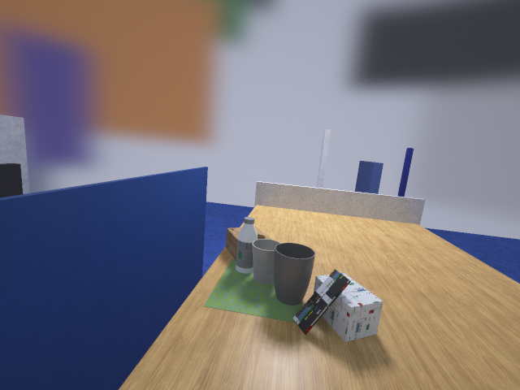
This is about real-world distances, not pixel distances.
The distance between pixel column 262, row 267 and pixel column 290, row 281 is 112 mm.
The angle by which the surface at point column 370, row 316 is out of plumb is 0°.
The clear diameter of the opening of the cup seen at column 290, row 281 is 92 mm.
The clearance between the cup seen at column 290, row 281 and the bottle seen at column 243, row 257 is 99 mm.
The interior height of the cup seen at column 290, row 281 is 120 mm.
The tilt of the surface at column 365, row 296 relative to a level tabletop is 0°.
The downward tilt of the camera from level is 10°.
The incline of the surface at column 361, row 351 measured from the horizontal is 0°.
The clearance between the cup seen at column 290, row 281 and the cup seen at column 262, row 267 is 11 mm.
